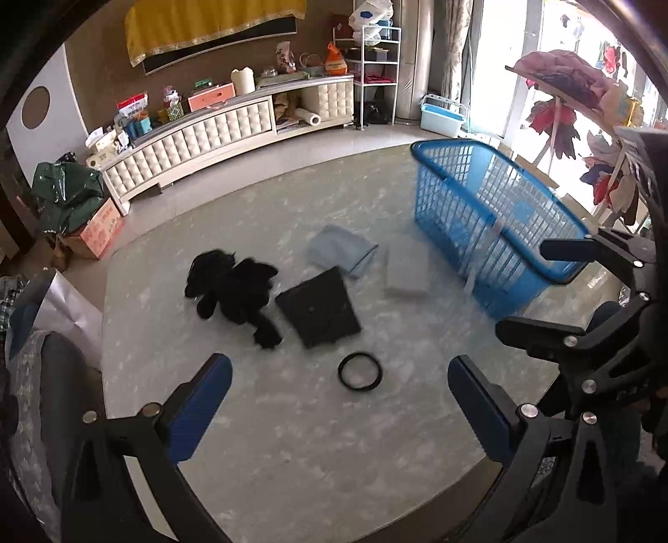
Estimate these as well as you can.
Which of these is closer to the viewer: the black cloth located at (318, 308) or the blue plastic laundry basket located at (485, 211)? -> Looks like the blue plastic laundry basket.
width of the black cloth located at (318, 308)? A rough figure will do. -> The black cloth located at (318, 308): about 3 inches.
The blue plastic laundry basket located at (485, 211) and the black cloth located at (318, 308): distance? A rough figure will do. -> Close to 9 inches.
